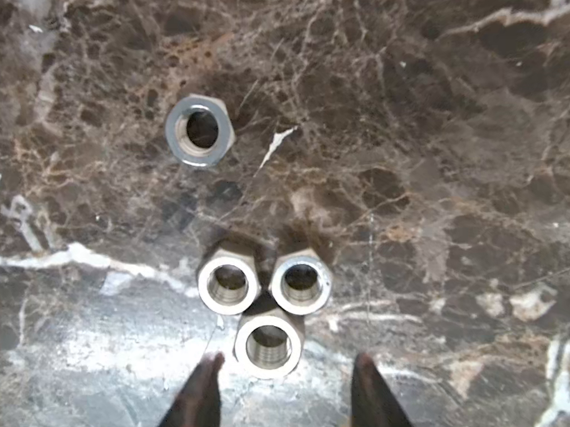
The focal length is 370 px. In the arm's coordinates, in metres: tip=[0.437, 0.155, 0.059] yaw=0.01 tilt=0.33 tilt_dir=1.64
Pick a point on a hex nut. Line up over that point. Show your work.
Hex nut: at (227, 278)
Going straight down, the gripper lands at: (287, 308)
Gap right in the picture ≈ -0.022 m
Gap up in the picture ≈ 0.006 m
Picture right, in the arm's axes = (cos(yaw), sin(yaw)) = (cos(0.01), sin(0.01)) = (1.000, 0.010)
Picture up, in the arm's axes = (-sin(yaw), cos(yaw)) = (-0.010, 1.000)
Move = gap right × picture right + gap up × picture up = -0.022 × (1.000, 0.010) + 0.006 × (-0.010, 1.000) = (-0.022, 0.006) m
New position = tip + move = (0.437, 0.155) + (-0.022, 0.006) = (0.415, 0.161) m
Distance to move = √((-0.022)² + 0.006²) = 0.023 m
Lined up before moving (within 0.02 m)? 0.023 ≥ 0.02, so no
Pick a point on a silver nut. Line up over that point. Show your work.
Silver nut: at (197, 118)
Going straight down, the gripper lands at: (287, 308)
Gap right in the picture ≈ -0.031 m
Gap up in the picture ≈ 0.061 m
Picture right, in the arm's axes = (cos(yaw), sin(yaw)) = (cos(0.01), sin(0.01)) = (1.000, 0.010)
Picture up, in the arm's axes = (-sin(yaw), cos(yaw)) = (-0.010, 1.000)
Move = gap right × picture right + gap up × picture up = -0.031 × (1.000, 0.010) + 0.061 × (-0.010, 1.000) = (-0.032, 0.061) m
New position = tip + move = (0.437, 0.155) + (-0.032, 0.061) = (0.405, 0.216) m
Distance to move = √((-0.032)² + 0.061²) = 0.069 m
Lined up before moving (within 0.02 m)? 0.069 ≥ 0.02, so no
